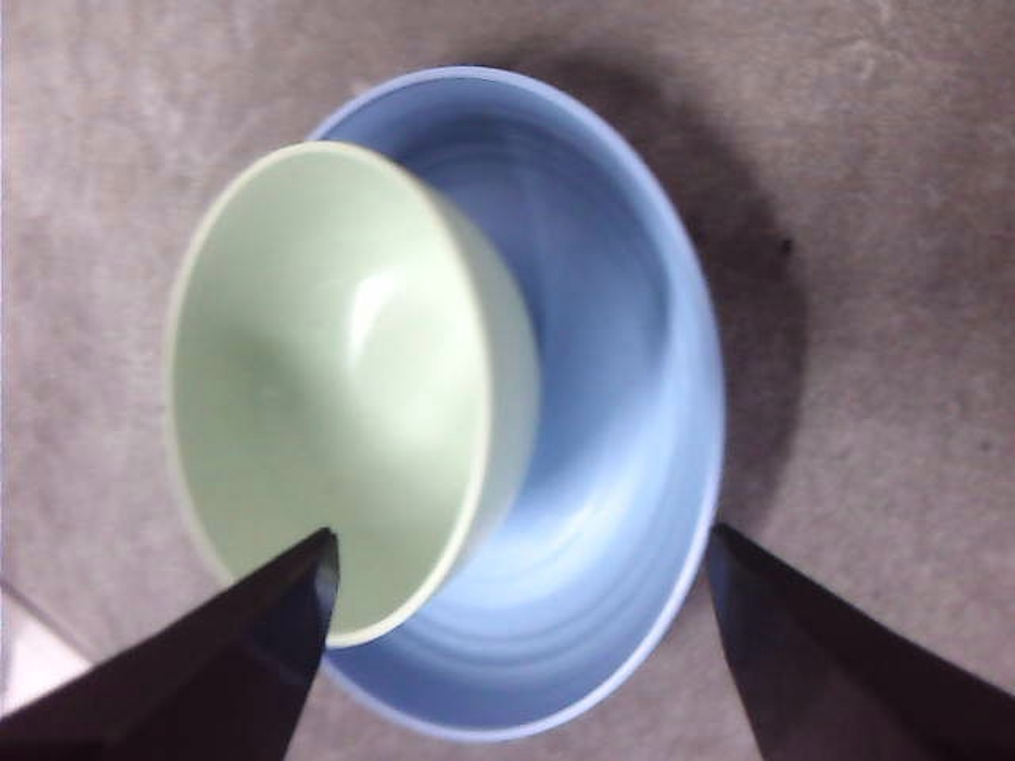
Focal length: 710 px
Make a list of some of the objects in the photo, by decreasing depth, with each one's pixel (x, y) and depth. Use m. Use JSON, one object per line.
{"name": "light green cup", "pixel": [349, 354], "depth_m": 0.264}
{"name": "blue bowl", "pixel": [601, 546], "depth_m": 0.209}

